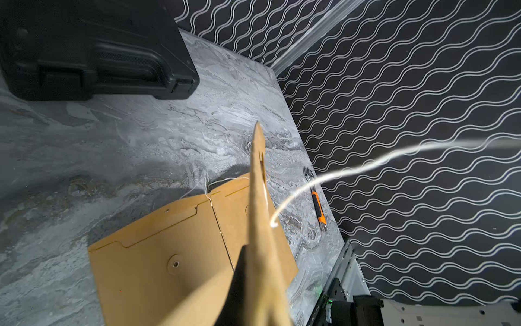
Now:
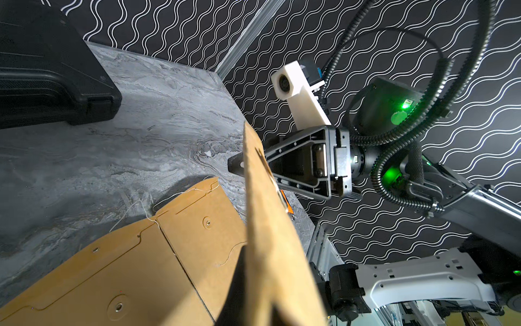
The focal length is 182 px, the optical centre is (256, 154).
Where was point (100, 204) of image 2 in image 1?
[170, 172]
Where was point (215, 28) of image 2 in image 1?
[282, 25]
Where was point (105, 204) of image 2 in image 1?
[174, 173]
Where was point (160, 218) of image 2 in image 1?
[213, 196]
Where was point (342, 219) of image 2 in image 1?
[376, 244]
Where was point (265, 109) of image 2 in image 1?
[314, 113]
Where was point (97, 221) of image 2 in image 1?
[167, 186]
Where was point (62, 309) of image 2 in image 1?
[138, 251]
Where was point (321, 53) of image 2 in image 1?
[391, 65]
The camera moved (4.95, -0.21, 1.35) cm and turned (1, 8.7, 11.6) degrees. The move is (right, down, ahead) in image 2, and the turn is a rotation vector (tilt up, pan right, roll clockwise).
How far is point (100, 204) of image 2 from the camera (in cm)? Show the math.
In image 1: (170, 172)
Lens distortion: small
Without the rotation = (170, 172) rotated by (-1, -8.7, -11.6) degrees = (140, 198)
Shift in x = 140 − 100 = 40 px
Pixels from centre = 140 − 256 = -116 px
Depth = (focal length × move right − pixels from centre × move ahead) ÷ shift = (182 × 4.95 − (-116) × 1.35) ÷ 40 = (900.9 − (-156.6)) ÷ 40 = 1057.5 ÷ 40 = 26.4 cm
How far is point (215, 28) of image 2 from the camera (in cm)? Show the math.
In image 1: (282, 25)
Lens distortion: small, but non-square pixels can throw off triangulation
Estimated depth ≈ 62.4 cm
